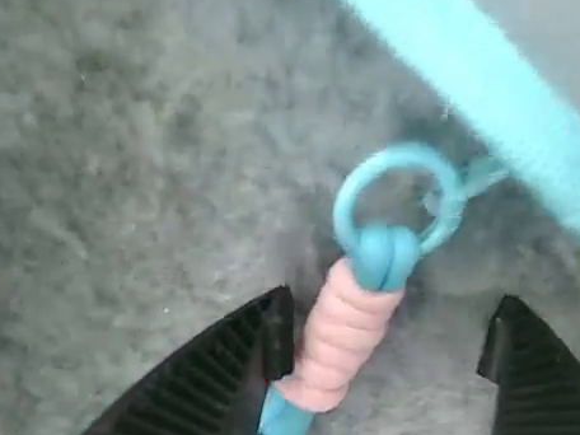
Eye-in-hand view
The pouch at (466, 52) appears at a camera distance of 0.073 m.
Measured from the camera, the point at (140, 118) is 0.109 m away.
From the look of it, the point at (509, 139) is 0.077 m from the camera.
The depth of the point at (392, 108) is 0.104 m.
The point at (141, 359) sits deeper in the scene than the point at (462, 215), by 0.021 m.
Ranking the point at (132, 182) and the point at (517, 117) by depth, the farther comes out as the point at (132, 182).
The straight-line distance between the point at (140, 118) and the pouch at (466, 52) is 0.062 m.
